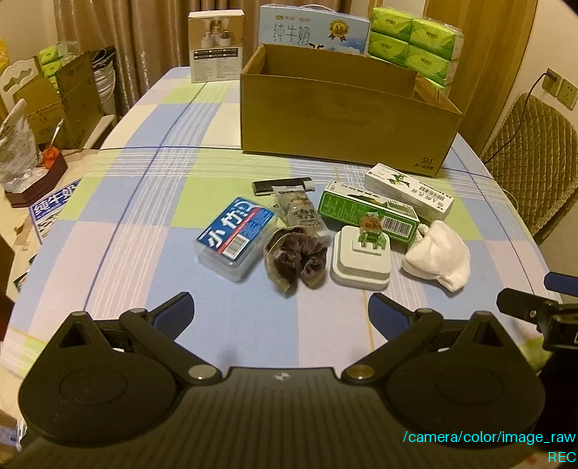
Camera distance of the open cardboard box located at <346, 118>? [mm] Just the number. 342
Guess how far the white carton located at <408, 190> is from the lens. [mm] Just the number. 318
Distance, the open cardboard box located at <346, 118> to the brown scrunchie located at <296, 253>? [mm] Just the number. 218
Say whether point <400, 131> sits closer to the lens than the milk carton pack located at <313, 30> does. yes
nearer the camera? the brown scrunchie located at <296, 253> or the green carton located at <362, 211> brown scrunchie
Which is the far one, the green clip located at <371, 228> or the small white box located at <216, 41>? small white box
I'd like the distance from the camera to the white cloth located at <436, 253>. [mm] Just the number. 252
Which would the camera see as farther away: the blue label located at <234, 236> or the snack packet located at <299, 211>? snack packet
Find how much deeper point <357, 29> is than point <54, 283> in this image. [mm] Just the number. 267
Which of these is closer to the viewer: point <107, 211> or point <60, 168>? point <107, 211>
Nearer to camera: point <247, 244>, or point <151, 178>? point <247, 244>
